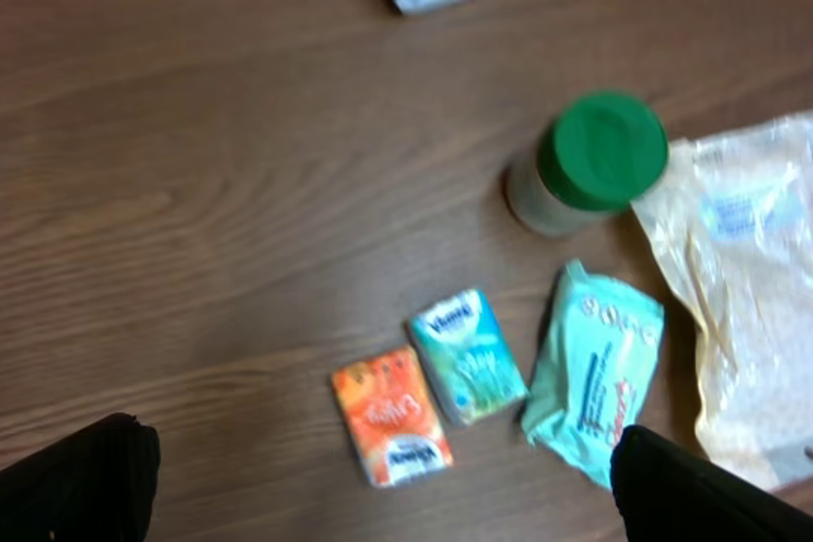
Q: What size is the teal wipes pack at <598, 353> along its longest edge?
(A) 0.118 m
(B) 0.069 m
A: A
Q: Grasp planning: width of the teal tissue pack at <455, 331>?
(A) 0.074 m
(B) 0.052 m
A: B
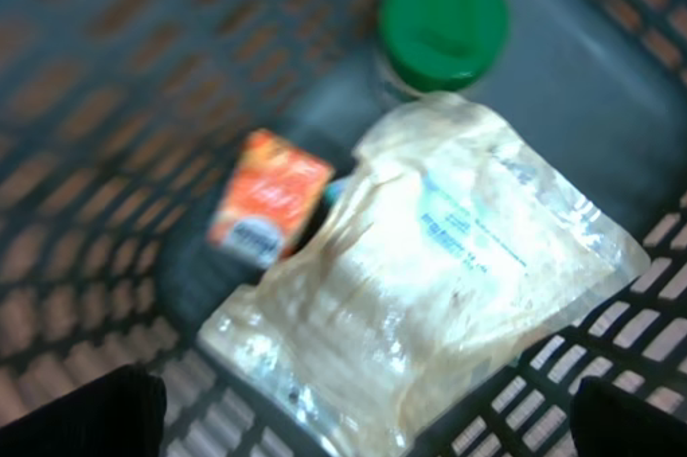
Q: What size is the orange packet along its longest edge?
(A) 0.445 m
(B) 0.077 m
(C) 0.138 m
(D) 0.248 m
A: B
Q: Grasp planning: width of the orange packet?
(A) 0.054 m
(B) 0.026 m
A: A
